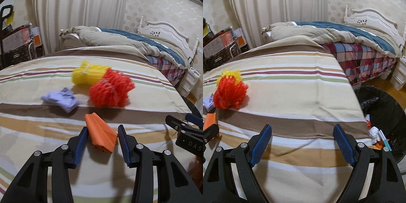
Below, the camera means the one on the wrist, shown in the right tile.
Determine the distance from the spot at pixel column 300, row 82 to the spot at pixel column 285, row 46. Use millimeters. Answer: Estimated: 205 mm.
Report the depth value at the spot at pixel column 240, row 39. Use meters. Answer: About 1.100 m from the camera.
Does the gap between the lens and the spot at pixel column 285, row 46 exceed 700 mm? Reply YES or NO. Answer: NO
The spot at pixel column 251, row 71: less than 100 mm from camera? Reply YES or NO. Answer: NO
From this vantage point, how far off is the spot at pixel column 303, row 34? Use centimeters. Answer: It's 36.0 cm away.
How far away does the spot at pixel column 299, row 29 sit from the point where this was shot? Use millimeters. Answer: About 414 mm.
